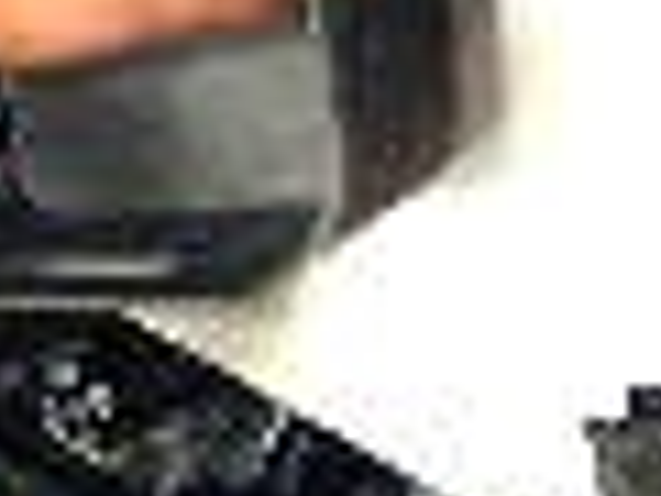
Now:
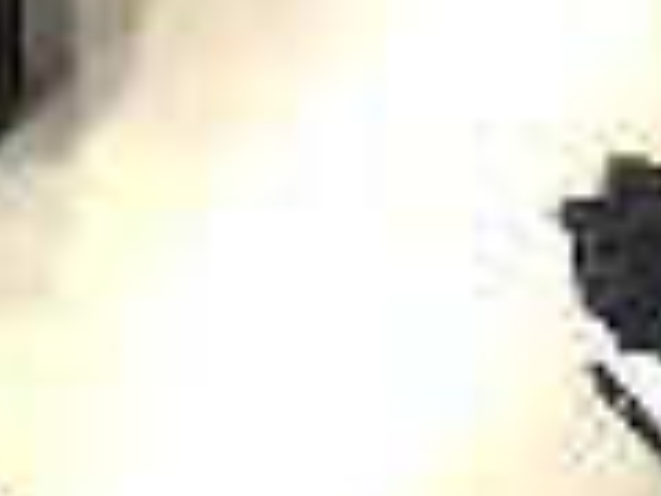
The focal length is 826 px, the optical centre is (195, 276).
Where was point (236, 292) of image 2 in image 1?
[658, 269]
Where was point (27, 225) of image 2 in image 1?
[470, 233]
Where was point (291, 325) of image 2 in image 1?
out of view
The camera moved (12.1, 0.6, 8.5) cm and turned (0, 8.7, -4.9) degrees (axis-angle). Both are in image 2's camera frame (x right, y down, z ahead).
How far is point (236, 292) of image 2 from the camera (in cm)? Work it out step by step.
Same point in image 1: (658, 269)
Lens distortion: too large to triangulate
Depth by eye ≈ 23.8 cm
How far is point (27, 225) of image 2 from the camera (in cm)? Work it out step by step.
Same point in image 1: (470, 233)
Lens distortion: too large to triangulate
Depth by eye ≈ 27.3 cm
